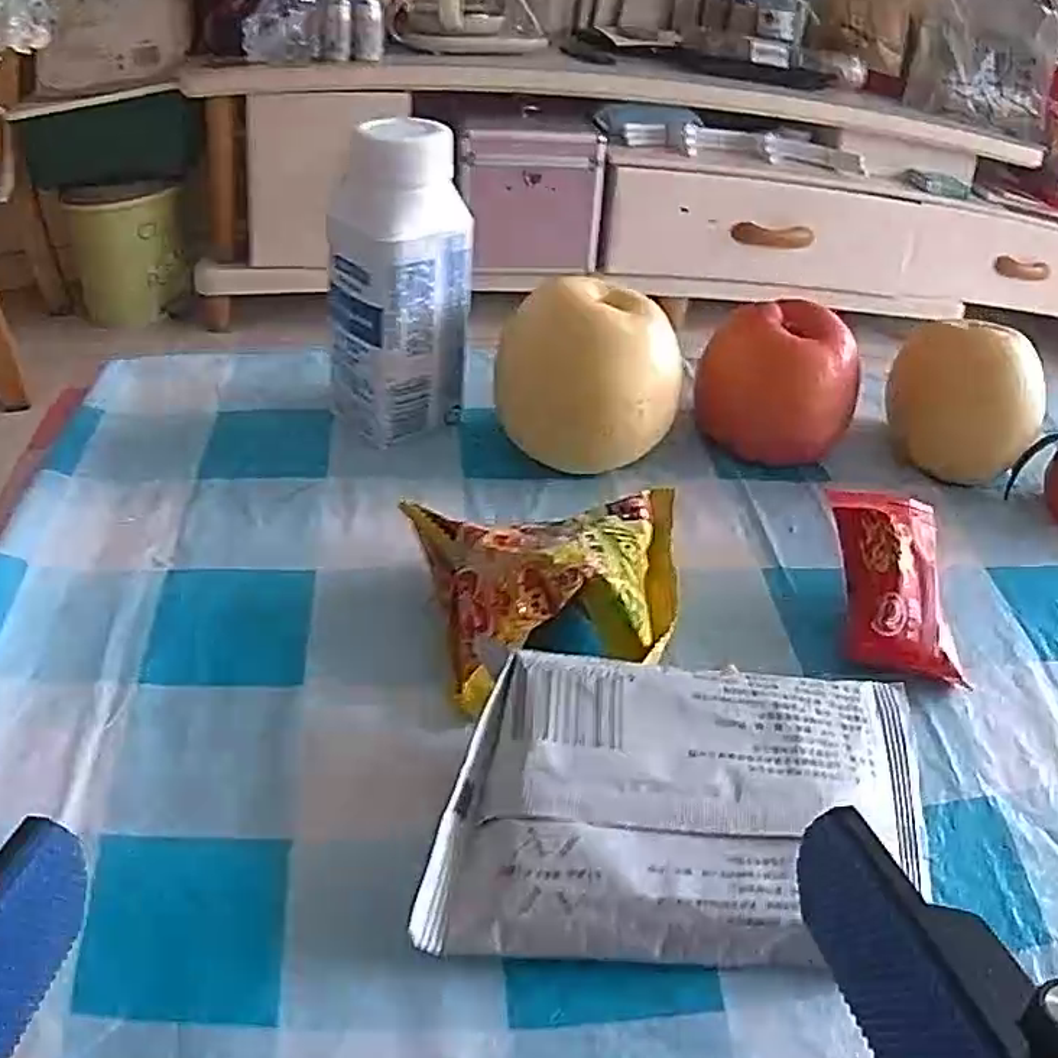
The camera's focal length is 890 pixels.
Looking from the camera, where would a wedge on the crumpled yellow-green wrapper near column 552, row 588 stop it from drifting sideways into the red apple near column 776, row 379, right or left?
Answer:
right
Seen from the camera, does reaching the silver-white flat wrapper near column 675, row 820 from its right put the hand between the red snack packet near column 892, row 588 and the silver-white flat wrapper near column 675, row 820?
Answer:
yes
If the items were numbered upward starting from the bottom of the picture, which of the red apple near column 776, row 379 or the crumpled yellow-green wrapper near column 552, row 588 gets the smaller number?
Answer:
the crumpled yellow-green wrapper
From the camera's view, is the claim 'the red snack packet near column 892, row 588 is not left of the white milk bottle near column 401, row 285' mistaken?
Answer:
no
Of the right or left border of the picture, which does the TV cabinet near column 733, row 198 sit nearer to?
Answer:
right
